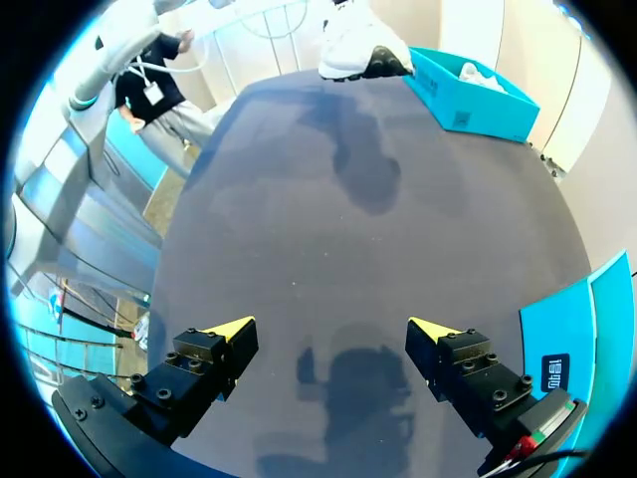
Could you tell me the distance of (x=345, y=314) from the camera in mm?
252

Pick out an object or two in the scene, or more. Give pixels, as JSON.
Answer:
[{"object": "shoe", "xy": [360, 45]}]

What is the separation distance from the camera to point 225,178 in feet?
1.292

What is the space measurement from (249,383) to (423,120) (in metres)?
0.619

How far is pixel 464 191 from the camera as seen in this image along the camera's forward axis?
30.9 centimetres

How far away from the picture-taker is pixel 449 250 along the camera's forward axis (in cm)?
26.9

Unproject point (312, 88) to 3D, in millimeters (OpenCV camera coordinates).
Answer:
(-68, -522, 553)

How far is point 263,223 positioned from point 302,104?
1.344ft

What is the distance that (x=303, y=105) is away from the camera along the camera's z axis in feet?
1.628

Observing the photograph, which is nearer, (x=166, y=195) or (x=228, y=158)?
(x=228, y=158)

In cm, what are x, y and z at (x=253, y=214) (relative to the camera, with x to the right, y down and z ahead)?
(-13.5, -5.2, 33.8)

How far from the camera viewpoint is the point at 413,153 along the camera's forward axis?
359mm

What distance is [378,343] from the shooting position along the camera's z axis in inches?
9.08

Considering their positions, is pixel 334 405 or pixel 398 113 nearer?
pixel 334 405

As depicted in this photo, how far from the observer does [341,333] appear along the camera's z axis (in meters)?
0.242

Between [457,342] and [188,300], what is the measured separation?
366 millimetres

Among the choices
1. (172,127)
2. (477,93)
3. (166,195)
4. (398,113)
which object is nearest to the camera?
(477,93)

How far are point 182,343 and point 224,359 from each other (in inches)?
0.80
